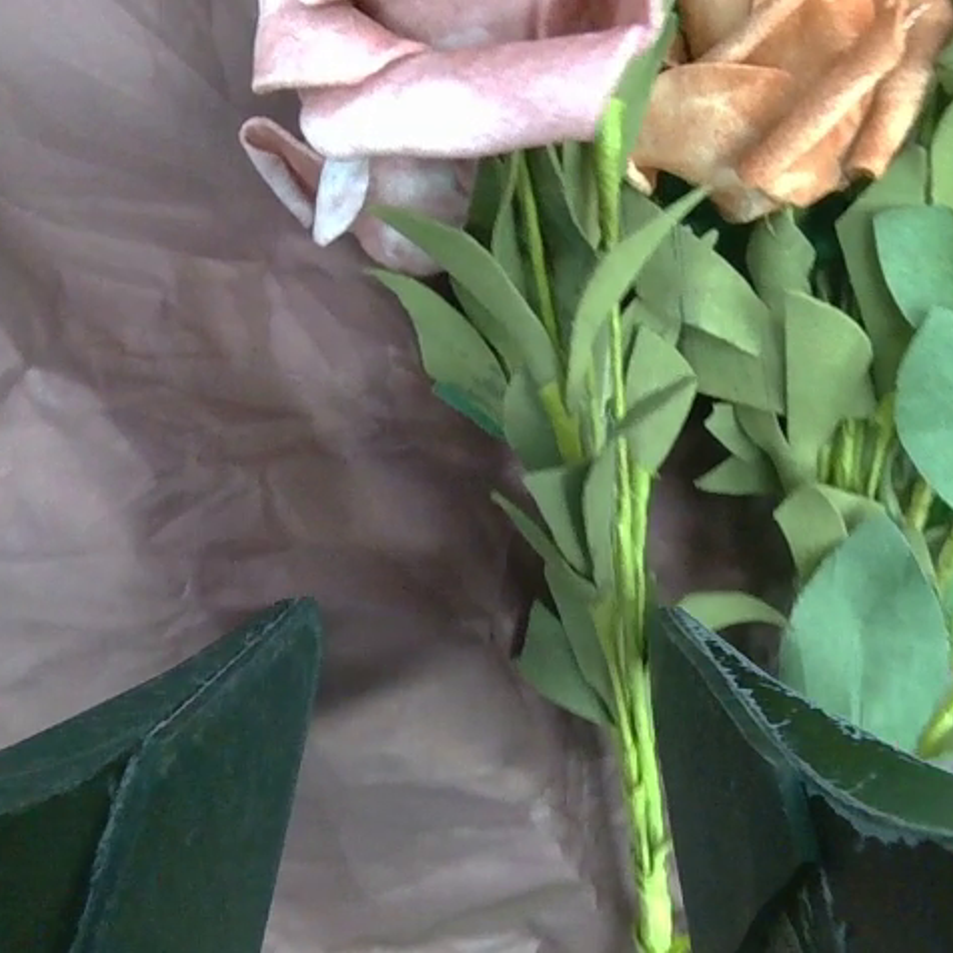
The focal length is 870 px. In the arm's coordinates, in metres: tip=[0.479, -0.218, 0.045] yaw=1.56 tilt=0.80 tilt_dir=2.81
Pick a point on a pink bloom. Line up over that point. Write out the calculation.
Pink bloom: pixel (441, 81)
Where the gripper would land: (448, 588)
Offset right in the picture ≈ -0.013 m
Offset up in the picture ≈ 0.079 m
Picture right, in the arm's axes = (cos(yaw), sin(yaw)) = (cos(1.56), sin(1.56)) = (0.011, 1.000)
Picture up, in the arm's axes = (-sin(yaw), cos(yaw)) = (-1.000, 0.011)
Move = offset right × picture right + offset up × picture up = -0.013 × (0.011, 1.000) + 0.079 × (-1.000, 0.011) = (-0.079, -0.012) m
New position = tip + move = (0.479, -0.218) + (-0.079, -0.012) = (0.400, -0.230) m
Distance to move = √((-0.079)² + (-0.012)²) = 0.080 m
Lined up to begin with (within 0.02 m)? 0.080 ≥ 0.02, so no
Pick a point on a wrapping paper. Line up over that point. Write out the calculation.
Wrapping paper: pixel (57, 423)
Where the gripper would land: (448, 588)
Offset right in the picture ≈ -0.067 m
Offset up in the picture ≈ 0.033 m
Picture right, in the arm's axes = (cos(yaw), sin(yaw)) = (cos(1.56), sin(1.56)) = (0.011, 1.000)
Picture up, in the arm's axes = (-sin(yaw), cos(yaw)) = (-1.000, 0.011)
Move = offset right × picture right + offset up × picture up = -0.067 × (0.011, 1.000) + 0.033 × (-1.000, 0.011) = (-0.034, -0.067) m
New position = tip + move = (0.479, -0.218) + (-0.034, -0.067) = (0.445, -0.285) m
Distance to move = √((-0.034)² + (-0.067)²) = 0.075 m
Lined up to begin with (within 0.02 m)? 0.075 ≥ 0.02, so no
